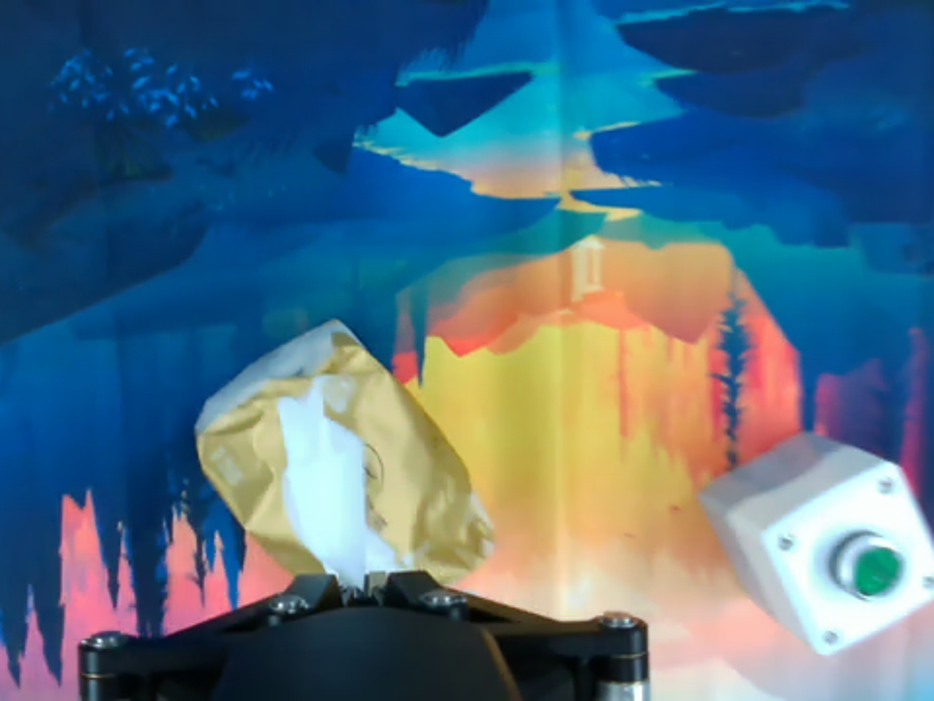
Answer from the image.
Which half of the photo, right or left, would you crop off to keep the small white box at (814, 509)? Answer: left
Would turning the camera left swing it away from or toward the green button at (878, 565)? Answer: away from
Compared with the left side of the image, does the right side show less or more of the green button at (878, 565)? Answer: more
